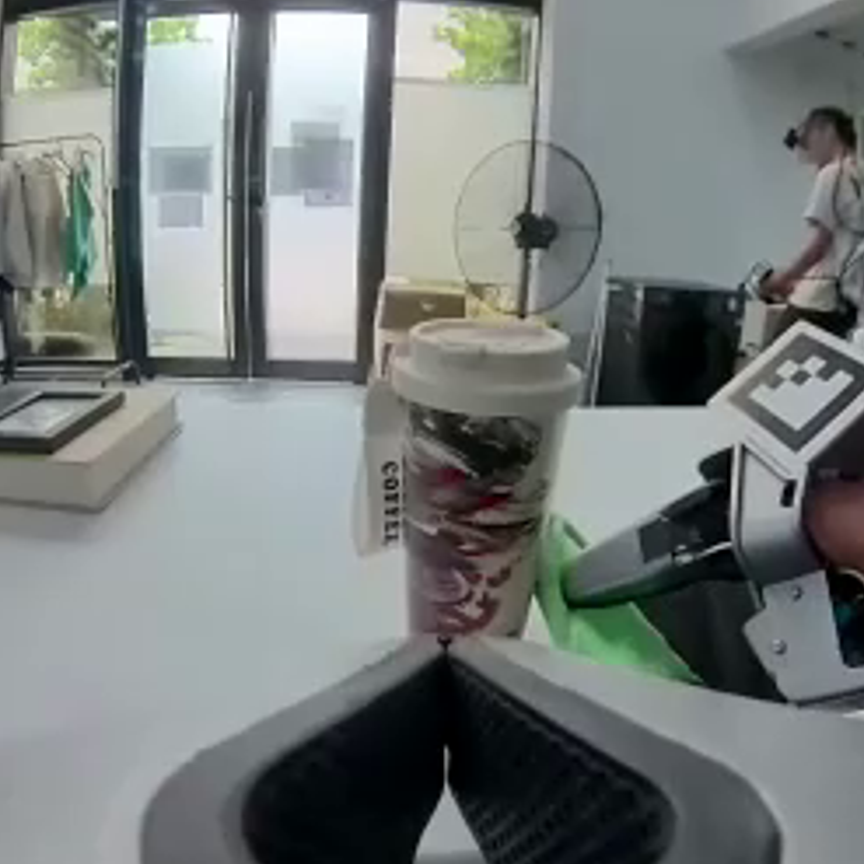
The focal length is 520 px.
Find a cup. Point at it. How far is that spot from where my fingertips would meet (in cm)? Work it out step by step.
Where the fingertips would meet: pixel (472, 618), depth ≈ 11.0 cm
Cup: pixel (477, 484), depth ≈ 22.6 cm
Ahead = object depth - fingertip depth = 22.6 - 11.0 = 11.6 cm
Right of the fingertips ≈ 1.0 cm
Down from the fingertips ≈ -0.6 cm
Distance = √(ahead² + right² + down²) = √(11.6² + 1.0² + (-0.6)²) = 11.7 cm
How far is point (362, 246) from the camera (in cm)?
325.6
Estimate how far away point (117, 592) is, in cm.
31.2
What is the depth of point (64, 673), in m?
0.237
